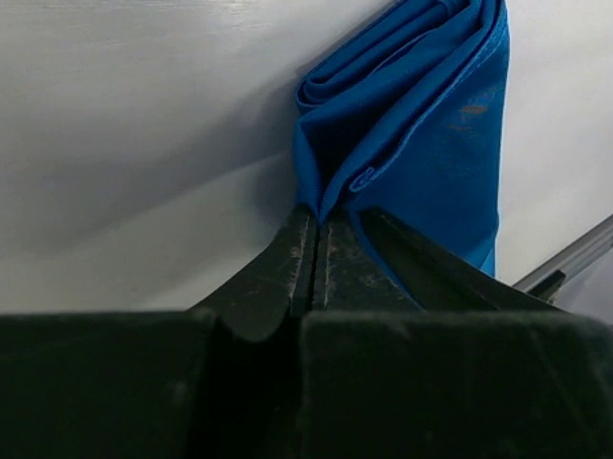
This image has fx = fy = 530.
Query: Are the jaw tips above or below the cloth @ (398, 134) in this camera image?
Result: The jaw tips appear below the cloth @ (398, 134) in the camera image.
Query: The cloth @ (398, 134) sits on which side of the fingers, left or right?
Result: Right!
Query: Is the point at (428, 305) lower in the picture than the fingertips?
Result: Yes.
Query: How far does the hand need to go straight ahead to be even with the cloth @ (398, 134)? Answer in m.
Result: Around 0.015 metres to go.
